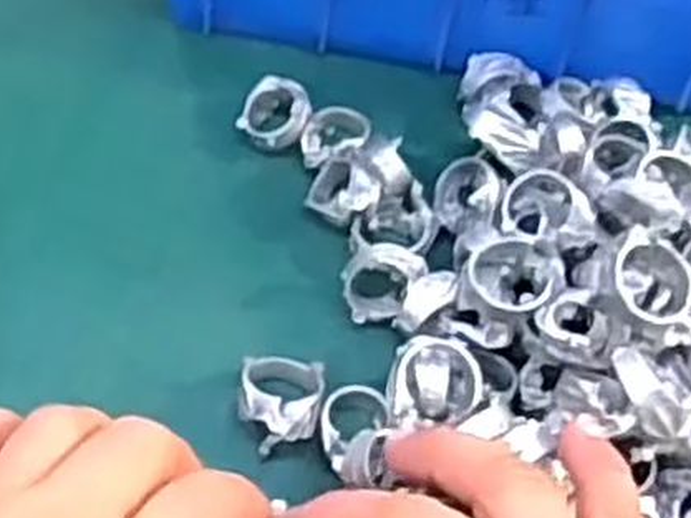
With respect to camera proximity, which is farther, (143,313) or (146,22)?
(146,22)

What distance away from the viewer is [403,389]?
13.07 inches

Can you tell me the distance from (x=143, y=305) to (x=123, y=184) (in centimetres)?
5.3

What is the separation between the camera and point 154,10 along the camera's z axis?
461mm

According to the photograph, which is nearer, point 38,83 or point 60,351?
point 60,351

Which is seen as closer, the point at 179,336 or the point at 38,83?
the point at 179,336

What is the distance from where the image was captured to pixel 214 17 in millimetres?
450

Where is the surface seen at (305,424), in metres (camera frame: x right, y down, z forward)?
(-0.012, 0.049, 0.336)

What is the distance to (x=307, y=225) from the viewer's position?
0.398 meters

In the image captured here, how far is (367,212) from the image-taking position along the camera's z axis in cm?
38.9

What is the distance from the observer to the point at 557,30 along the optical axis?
0.430 meters

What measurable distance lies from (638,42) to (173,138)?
176mm

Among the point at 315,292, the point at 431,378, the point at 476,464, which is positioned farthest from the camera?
the point at 315,292

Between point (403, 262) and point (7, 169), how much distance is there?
15.0 cm

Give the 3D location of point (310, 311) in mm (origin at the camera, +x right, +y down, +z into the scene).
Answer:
(-12, 18, 377)

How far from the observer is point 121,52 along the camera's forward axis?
0.448 metres

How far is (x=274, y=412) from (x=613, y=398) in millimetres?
97

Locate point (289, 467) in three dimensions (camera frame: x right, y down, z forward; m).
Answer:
(-0.017, 0.062, 0.342)

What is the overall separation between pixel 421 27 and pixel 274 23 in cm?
5.8

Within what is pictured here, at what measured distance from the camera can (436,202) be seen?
40.0cm

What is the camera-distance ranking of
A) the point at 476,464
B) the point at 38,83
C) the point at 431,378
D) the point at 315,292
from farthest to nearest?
the point at 38,83 > the point at 315,292 > the point at 431,378 > the point at 476,464

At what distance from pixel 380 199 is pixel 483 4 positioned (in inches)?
3.54

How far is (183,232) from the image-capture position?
0.395 metres
